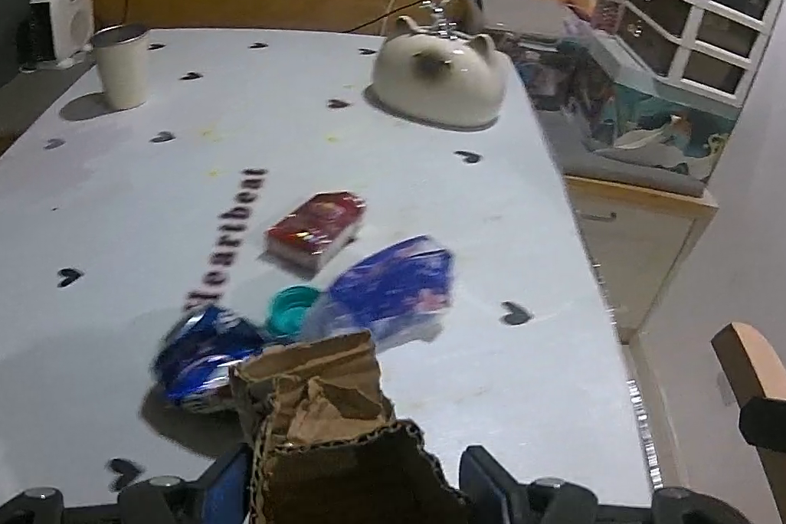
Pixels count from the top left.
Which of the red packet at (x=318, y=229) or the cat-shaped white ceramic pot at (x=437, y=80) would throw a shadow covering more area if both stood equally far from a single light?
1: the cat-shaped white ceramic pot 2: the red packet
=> 1: the cat-shaped white ceramic pot
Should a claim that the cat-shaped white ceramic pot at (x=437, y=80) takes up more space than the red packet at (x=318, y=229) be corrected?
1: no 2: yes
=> 1: no
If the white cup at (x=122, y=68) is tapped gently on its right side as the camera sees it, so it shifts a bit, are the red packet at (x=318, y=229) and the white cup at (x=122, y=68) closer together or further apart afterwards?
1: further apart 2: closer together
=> 1: further apart
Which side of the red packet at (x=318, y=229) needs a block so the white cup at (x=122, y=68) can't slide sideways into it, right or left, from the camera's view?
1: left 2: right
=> 1: left
